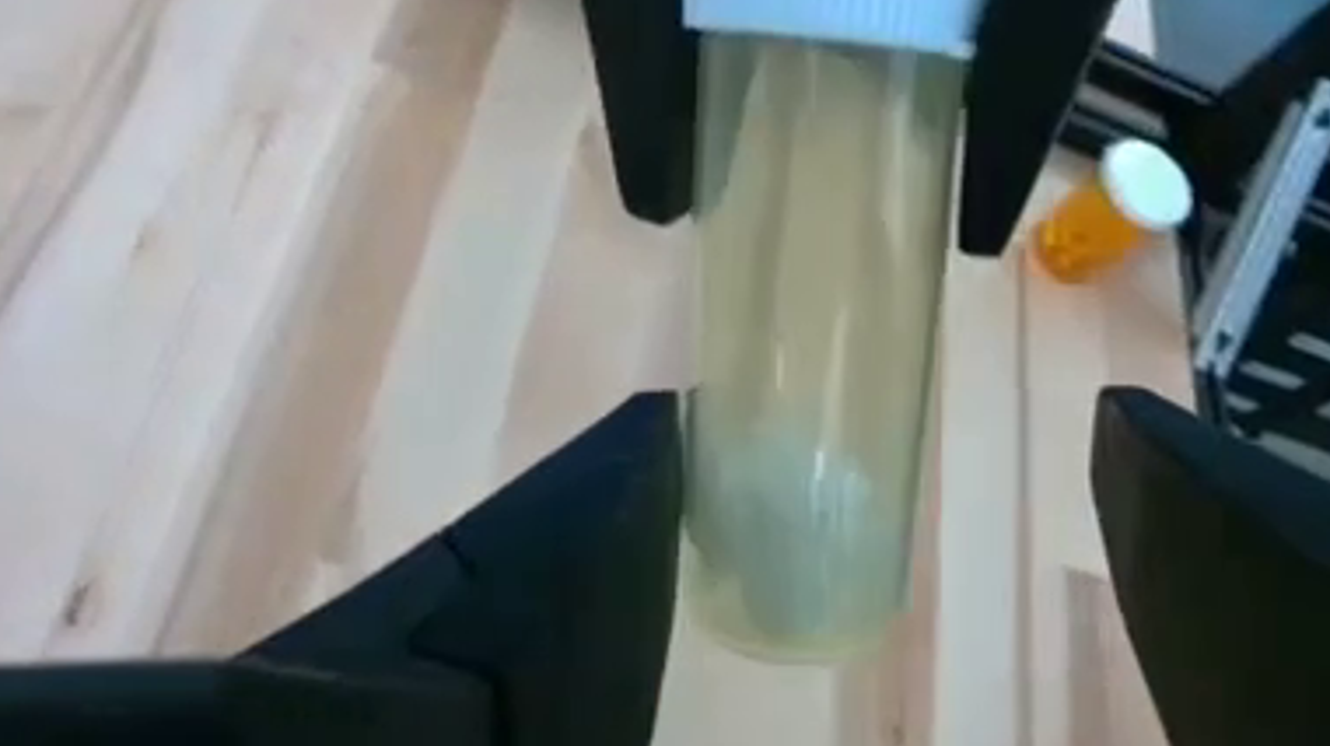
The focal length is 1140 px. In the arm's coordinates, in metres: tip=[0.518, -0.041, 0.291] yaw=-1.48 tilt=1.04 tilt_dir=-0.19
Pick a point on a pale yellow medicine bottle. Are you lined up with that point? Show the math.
Pale yellow medicine bottle: at (806, 309)
Where the gripper would land if it went straight down: (889, 443)
Error right in the picture ≈ -0.016 m
Error up in the picture ≈ 0.002 m
Picture right, in the arm's axes = (cos(yaw), sin(yaw)) = (cos(-1.48), sin(-1.48)) = (0.091, -0.996)
Picture up, in the arm's axes = (-sin(yaw), cos(yaw)) = (0.996, 0.091)
Move = error right × picture right + error up × picture up = -0.016 × (0.091, -0.996) + 0.002 × (0.996, 0.091) = (0.001, 0.016) m
Target = tip + move = (0.518, -0.041) + (0.001, 0.016) = (0.519, -0.025) m
Distance to move = √(0.001² + 0.016²) = 0.016 m
Lined up (within 0.02 m)? 0.016 < 0.02, so yes
